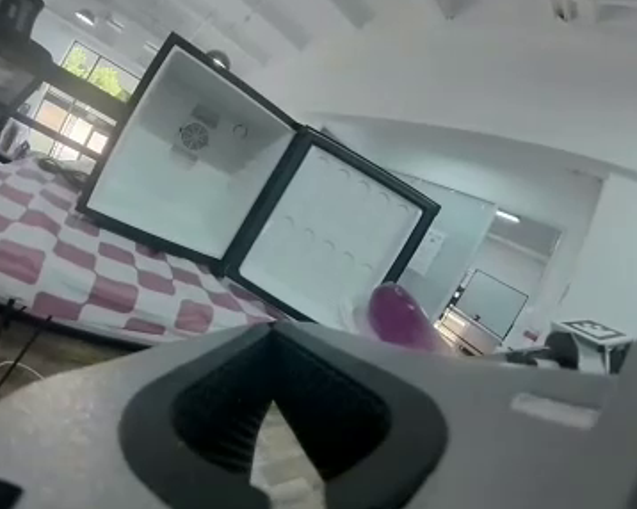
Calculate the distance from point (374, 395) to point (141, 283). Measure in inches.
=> 22.1 inches
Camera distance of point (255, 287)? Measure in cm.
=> 70.7 centimeters
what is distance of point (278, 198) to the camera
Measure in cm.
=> 70.2 centimeters
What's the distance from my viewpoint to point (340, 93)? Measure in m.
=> 3.211 meters
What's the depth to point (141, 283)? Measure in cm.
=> 48.8 centimeters
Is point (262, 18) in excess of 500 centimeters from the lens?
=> nope
